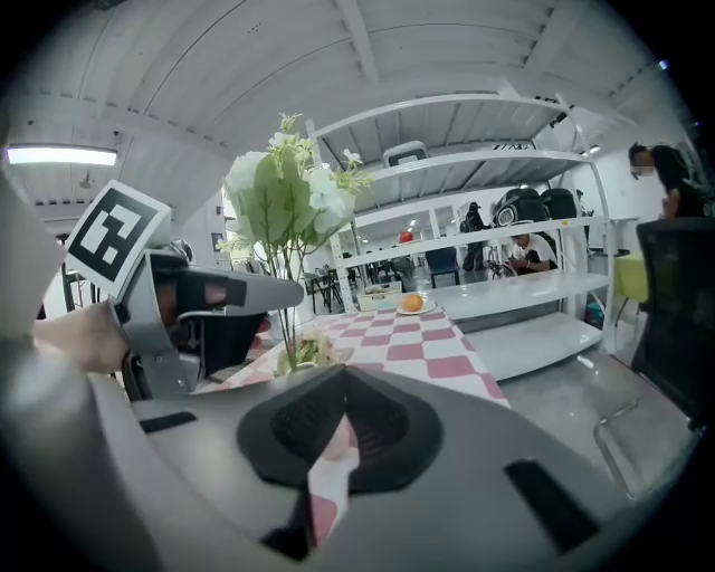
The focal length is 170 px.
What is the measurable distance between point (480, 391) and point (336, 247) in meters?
0.855

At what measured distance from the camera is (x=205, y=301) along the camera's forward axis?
0.095 m

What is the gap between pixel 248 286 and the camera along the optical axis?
0.113 metres

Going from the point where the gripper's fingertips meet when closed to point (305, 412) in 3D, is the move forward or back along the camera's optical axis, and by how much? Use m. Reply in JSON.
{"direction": "back", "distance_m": 0.037}

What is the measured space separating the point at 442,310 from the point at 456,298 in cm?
61.0

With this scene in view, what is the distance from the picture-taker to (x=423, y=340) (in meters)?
0.402

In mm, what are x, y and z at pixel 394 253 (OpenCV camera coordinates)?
(235, -163, 836)

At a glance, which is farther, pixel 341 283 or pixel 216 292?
pixel 341 283

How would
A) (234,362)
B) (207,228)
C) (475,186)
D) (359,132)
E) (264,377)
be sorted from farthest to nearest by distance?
(207,228), (475,186), (359,132), (264,377), (234,362)

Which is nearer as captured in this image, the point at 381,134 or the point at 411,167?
the point at 411,167

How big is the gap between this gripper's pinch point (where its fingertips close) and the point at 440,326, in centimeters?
44.4

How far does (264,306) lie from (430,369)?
31.4cm

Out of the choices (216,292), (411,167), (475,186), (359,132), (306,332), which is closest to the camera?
(216,292)

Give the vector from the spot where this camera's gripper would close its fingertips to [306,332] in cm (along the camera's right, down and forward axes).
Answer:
(-7.8, 4.3, 22.3)

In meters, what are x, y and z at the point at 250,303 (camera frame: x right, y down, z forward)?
(-0.072, 0.014, 0.114)

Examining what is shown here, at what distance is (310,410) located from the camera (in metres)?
0.072

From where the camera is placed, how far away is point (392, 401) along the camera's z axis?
6.5 cm

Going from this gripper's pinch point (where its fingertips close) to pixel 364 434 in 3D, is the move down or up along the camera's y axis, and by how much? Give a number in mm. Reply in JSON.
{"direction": "down", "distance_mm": 38}

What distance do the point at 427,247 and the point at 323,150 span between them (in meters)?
0.978

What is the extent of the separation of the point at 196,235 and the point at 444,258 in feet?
14.292

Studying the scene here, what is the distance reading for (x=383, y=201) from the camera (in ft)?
4.150

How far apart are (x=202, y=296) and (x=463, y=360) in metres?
0.399

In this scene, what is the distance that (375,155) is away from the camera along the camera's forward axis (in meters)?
1.208

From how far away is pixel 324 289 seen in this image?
2993 millimetres

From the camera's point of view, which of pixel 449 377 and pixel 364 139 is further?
pixel 364 139

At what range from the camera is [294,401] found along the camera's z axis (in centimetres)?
6.3

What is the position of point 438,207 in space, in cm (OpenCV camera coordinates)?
(318.0, -275.8, 527.1)
